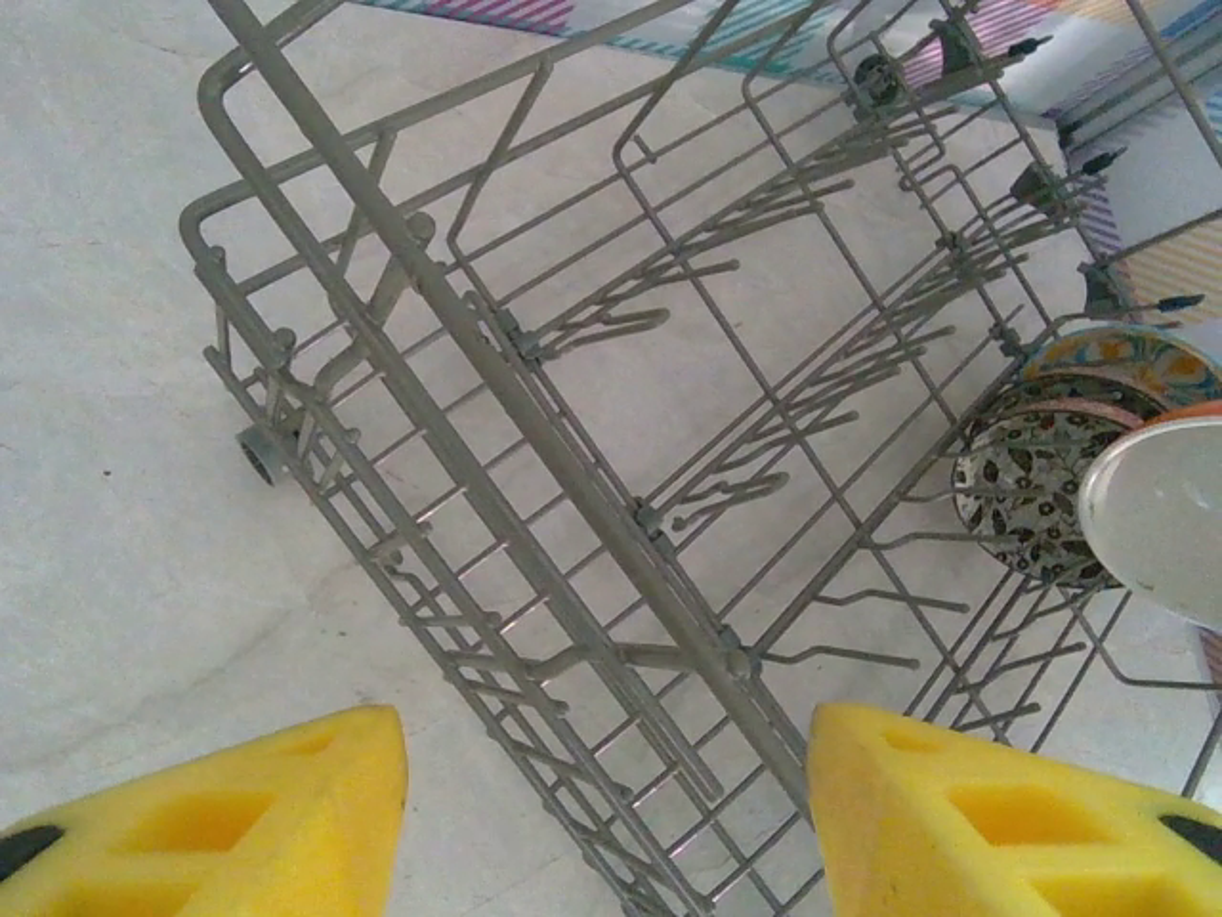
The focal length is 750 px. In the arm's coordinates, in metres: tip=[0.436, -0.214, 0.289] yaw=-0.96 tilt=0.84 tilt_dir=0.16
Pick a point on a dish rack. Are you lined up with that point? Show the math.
Dish rack: pixel (459, 316)
Going straight down, the gripper lands at: (338, 698)
Error right in the image ≈ -0.017 m (measured parallel to the ground, though from here the point appears right of the landing spot)
Error up in the image ≈ 0.062 m
Image right, in the arm's axes = (cos(yaw), sin(yaw)) = (cos(-0.96), sin(-0.96)) = (0.574, -0.819)
Image up, in the arm's axes = (-sin(yaw), cos(yaw)) = (0.819, 0.574)
Move = error right × image right + error up × image up = -0.017 × (0.574, -0.819) + 0.062 × (0.819, 0.574) = (0.041, 0.050) m
New position = tip + move = (0.436, -0.214) + (0.041, 0.050) = (0.477, -0.164) m
Distance to move = √(0.041² + 0.050²) = 0.065 m
Lined up (within 0.02 m)? 0.065 ≥ 0.02, so no
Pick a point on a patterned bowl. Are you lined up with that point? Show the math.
Patterned bowl: pixel (1032, 493)
Going straight down, the gripper lands at: (338, 698)
Error right in the image ≈ 0.386 m
Error up in the image ≈ 0.112 m
Image right, in the arm's axes = (cos(yaw), sin(yaw)) = (cos(-0.96), sin(-0.96)) = (0.574, -0.819)
Image up, in the arm's axes = (-sin(yaw), cos(yaw)) = (0.819, 0.574)
Move = error right × image right + error up × image up = 0.386 × (0.574, -0.819) + 0.112 × (0.819, 0.574) = (0.313, -0.252) m
New position = tip + move = (0.436, -0.214) + (0.313, -0.252) = (0.749, -0.466) m
Distance to move = √(0.313² + (-0.252)²) = 0.402 m
Lined up (within 0.02 m)? 0.402 ≥ 0.02, so no
